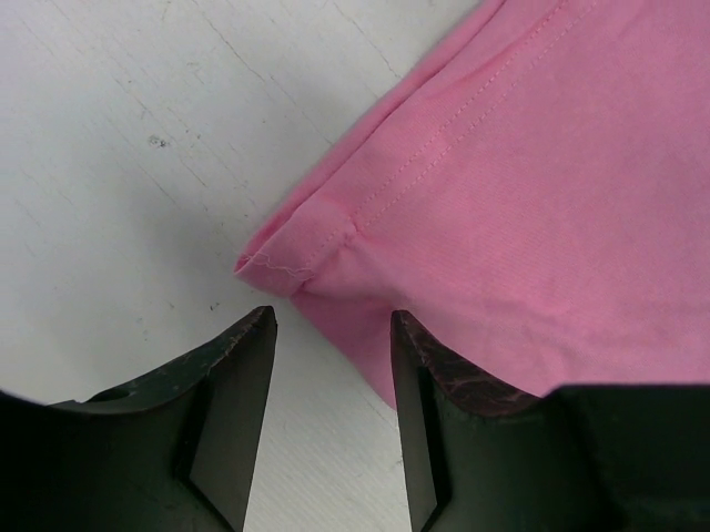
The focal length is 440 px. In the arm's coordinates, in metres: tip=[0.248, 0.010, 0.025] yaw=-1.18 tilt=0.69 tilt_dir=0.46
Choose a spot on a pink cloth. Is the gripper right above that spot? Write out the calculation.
Pink cloth: at (516, 200)
Going straight down, the gripper lands at: (334, 308)
Gap right in the picture ≈ 0.063 m
Gap up in the picture ≈ 0.040 m
Picture right, in the arm's axes = (cos(yaw), sin(yaw)) = (cos(-1.18), sin(-1.18)) = (0.381, -0.925)
Picture up, in the arm's axes = (-sin(yaw), cos(yaw)) = (0.925, 0.381)
Move = gap right * picture right + gap up * picture up = 0.063 * (0.381, -0.925) + 0.040 * (0.925, 0.381) = (0.061, -0.043) m
Target = tip + move = (0.248, 0.010) + (0.061, -0.043) = (0.309, -0.033) m
Distance to move = sqrt(0.061^2 + (-0.043)^2) = 0.075 m
Lined up (within 0.02 m)? 0.075 >= 0.02, so no
